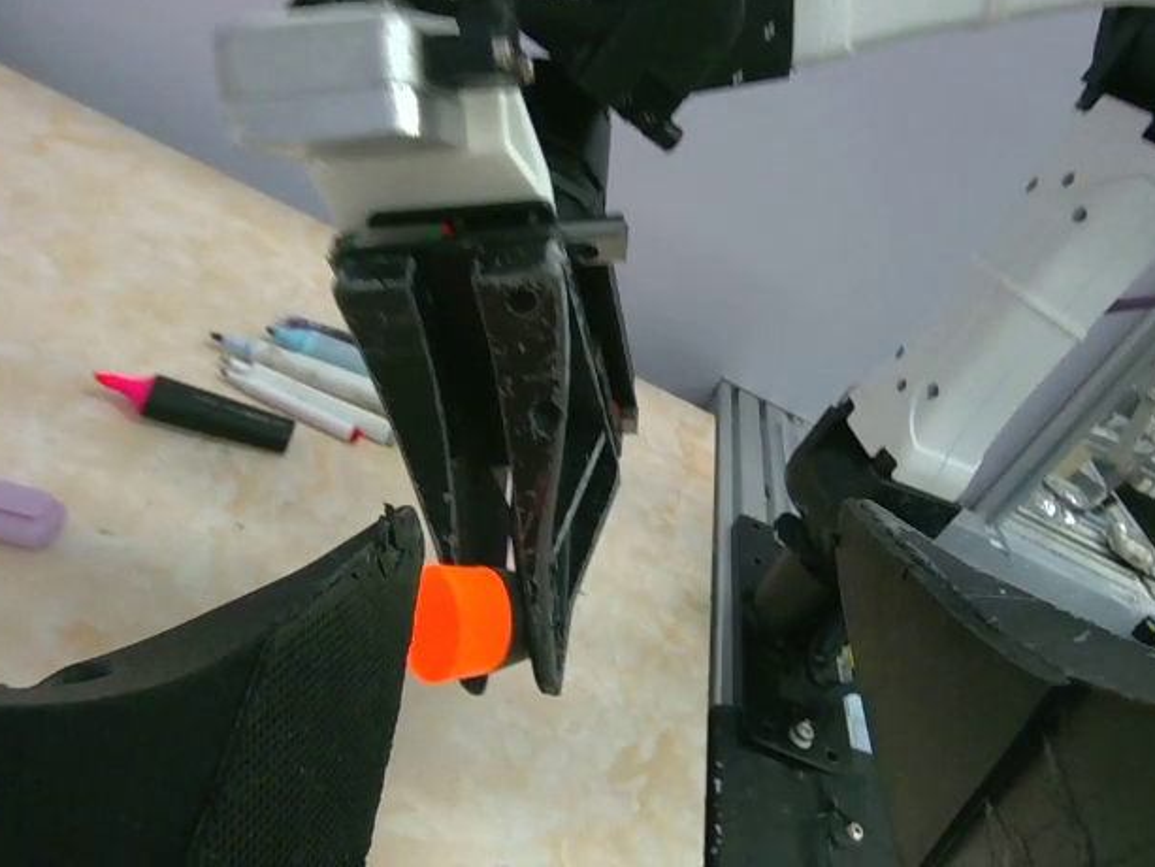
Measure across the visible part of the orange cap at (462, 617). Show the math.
True size ≈ 2.5 cm
Endpoints: (460, 677), (465, 565)
Size in the image = √((465 − 460)² + (677 − 565)²) = 112 px
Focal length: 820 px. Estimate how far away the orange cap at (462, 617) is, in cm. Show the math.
Distance from the camera = focal length × true size / size in the image = 820 × 2.5 / 112 = 18.3 cm
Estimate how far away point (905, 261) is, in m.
0.72
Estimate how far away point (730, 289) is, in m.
0.74
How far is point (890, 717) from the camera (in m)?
0.12
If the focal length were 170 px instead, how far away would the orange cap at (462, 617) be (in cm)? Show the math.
Distance from the camera = focal length × true size / size in the image = 170 × 2.5 / 112 = 3.8 cm
